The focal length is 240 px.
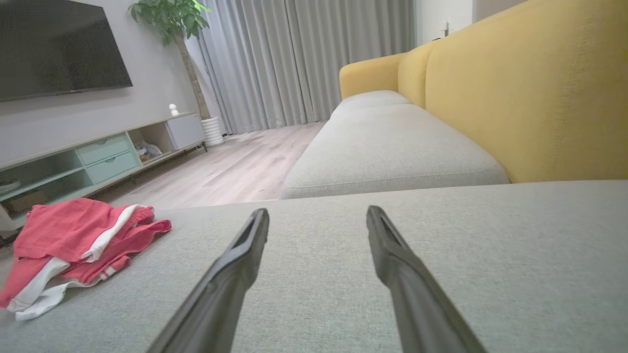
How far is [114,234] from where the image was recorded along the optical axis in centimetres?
35.3

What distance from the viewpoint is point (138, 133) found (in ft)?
8.06

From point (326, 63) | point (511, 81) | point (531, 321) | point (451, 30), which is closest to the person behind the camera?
point (531, 321)

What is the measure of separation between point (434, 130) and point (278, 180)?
1094 millimetres

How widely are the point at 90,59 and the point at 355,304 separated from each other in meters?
2.97

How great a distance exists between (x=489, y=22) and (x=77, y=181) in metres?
2.64

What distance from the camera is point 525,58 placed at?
0.48 metres

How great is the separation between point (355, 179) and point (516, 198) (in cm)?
32.4

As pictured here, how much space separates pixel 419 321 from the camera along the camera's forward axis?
0.200ft

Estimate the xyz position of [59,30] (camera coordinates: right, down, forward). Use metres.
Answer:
(-2.022, -1.317, 1.772)

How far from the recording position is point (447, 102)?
1000 millimetres

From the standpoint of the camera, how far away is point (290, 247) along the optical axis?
0.31 m

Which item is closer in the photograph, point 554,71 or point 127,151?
point 554,71

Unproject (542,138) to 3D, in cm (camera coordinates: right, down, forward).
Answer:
(45.3, -11.4, 46.5)

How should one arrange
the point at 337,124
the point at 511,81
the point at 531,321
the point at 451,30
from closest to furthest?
the point at 531,321, the point at 511,81, the point at 337,124, the point at 451,30

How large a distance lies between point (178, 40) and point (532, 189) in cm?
373.5

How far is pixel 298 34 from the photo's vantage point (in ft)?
10.51

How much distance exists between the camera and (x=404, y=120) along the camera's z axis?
0.96m

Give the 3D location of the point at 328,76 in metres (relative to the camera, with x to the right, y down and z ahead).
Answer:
(0.200, -1.681, 3.383)

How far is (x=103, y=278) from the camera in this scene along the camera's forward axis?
319 millimetres

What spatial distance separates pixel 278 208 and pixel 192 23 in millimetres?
3312

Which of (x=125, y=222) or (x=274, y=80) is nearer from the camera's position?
(x=125, y=222)
